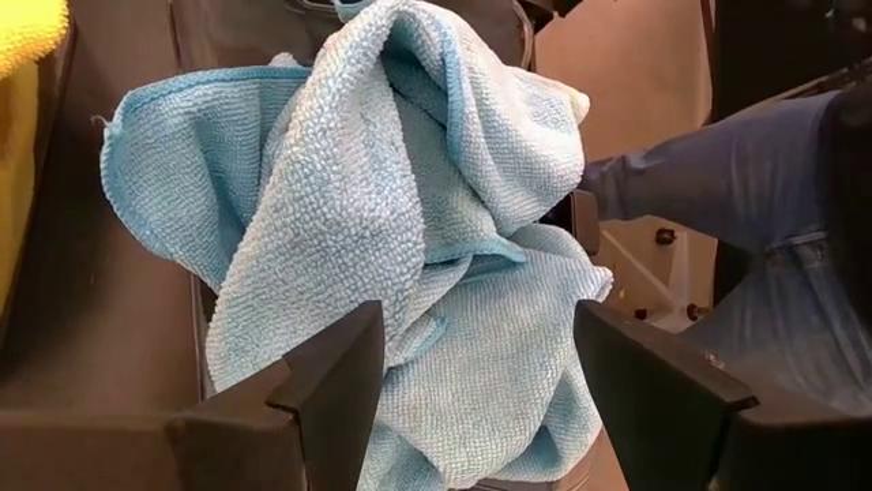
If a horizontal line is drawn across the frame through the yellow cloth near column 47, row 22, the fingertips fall below it.
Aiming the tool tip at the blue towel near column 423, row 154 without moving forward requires 1.6 cm to the left and 3.3 cm up.
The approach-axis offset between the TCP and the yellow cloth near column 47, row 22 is 7.2 cm.
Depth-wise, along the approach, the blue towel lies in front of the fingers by 6.8 cm.
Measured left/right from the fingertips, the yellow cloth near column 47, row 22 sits 14.6 cm to the left.
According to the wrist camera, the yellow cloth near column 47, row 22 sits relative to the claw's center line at 7.7 cm up.
